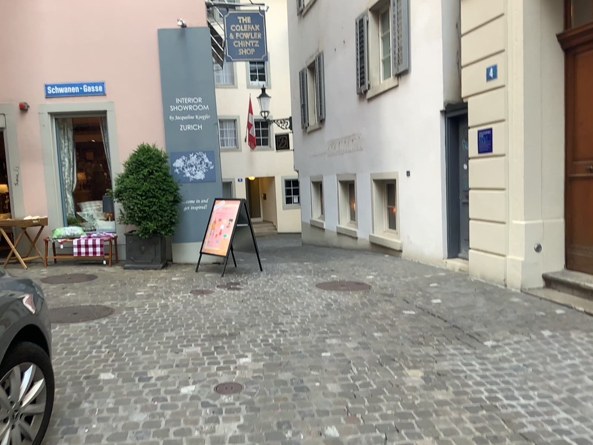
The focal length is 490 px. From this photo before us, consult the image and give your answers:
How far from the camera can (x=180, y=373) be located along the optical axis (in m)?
3.24

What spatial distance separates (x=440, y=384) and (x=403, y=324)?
3.89 feet

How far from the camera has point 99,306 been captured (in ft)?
15.6

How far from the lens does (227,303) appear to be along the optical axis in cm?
492

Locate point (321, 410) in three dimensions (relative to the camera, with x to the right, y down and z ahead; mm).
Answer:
(172, 1058, 2781)

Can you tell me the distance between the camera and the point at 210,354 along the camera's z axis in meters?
3.57

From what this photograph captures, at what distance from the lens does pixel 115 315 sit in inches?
176

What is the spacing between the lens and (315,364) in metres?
3.41

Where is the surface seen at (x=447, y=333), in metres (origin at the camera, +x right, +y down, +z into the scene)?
(1.28, 0.91, 4.05)

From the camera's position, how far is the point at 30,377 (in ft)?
7.54

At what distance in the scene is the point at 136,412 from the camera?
272cm

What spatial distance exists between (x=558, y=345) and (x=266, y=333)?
2258 mm

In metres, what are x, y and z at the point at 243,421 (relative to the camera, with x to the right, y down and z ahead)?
(-0.26, 1.07, 2.64)

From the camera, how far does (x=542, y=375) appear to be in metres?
3.27
